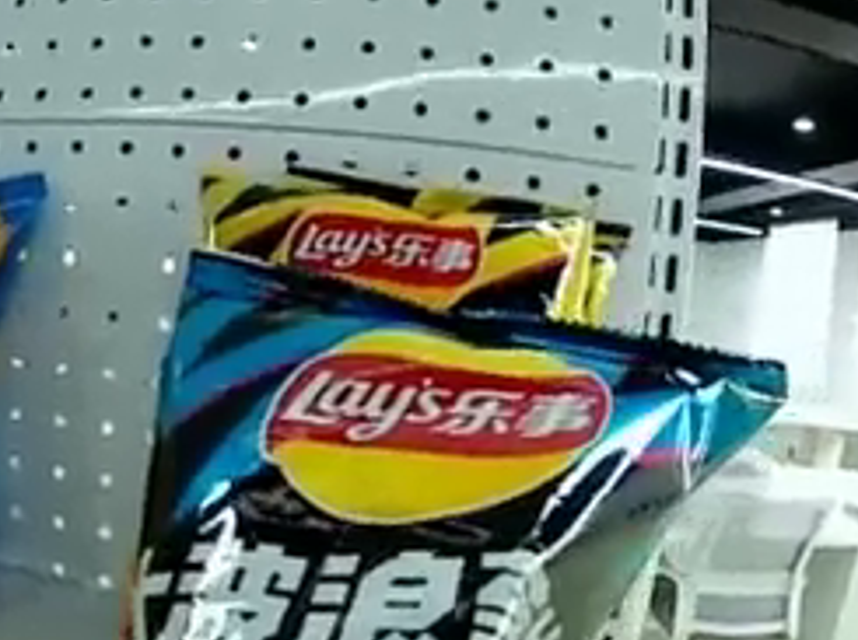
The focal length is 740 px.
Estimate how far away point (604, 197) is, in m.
0.289
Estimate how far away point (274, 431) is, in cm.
11.6
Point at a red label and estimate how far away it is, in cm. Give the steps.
Pixel: (337, 243)
Opposite edges: (287, 240), (482, 260)
Apparent span = √((482 - 287)² + (260 - 240)²) = 196 px
Actual span ≈ 5.4 cm
Distance from the camera = focal length × actual span / apparent span = 740 × 5.4 / 196 = 20.4 cm
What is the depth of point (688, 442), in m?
0.118
